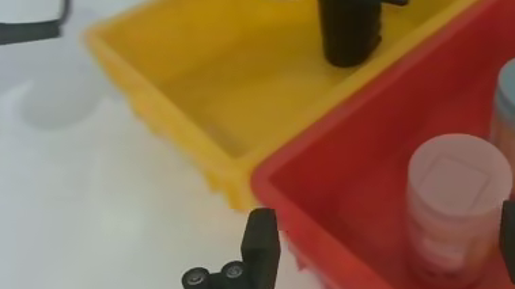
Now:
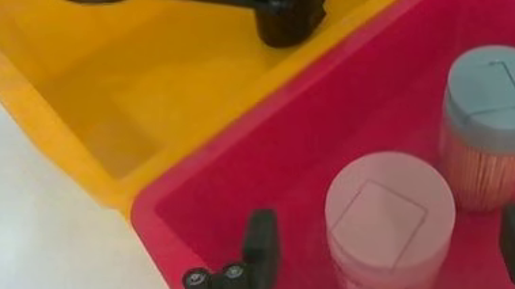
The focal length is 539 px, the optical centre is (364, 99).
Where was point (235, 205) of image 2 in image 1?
[322, 187]
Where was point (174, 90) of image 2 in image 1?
[256, 101]
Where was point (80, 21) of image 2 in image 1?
[177, 43]
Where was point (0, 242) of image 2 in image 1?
[120, 222]
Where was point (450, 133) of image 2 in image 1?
[500, 124]
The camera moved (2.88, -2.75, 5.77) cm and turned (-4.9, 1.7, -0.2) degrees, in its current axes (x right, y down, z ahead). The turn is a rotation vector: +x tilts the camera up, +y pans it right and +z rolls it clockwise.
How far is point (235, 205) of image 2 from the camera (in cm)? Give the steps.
In image 1: (322, 187)
Lens distortion: small
Corrected for the turn = (322, 187) rotated by (4.9, -1.7, 0.2) degrees = (306, 140)
Parallax in x = 306 - 235 = 71 px
Pixels from centre = 306 - 364 = -58 px
Depth = (focal length · move right - pixels from centre · move ahead) / parallax = (539 · 2.88 - (-58) · 5.77) / 71 = (1552.32 - (-334.66)) / 71 = 1886.98 / 71 = 26.6 cm
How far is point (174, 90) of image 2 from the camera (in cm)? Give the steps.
In image 1: (256, 101)
Lens distortion: small
Corrected for the turn = (256, 101) rotated by (4.9, -1.7, 0.2) degrees = (239, 54)
Parallax in x = 239 - 174 = 65 px
Pixels from centre = 239 - 364 = -125 px
Depth = (focal length · move right - pixels from centre · move ahead) / parallax = (539 · 2.88 - (-125) · 5.77) / 65 = (1552.32 - (-721.25)) / 65 = 2273.57 / 65 = 35.0 cm
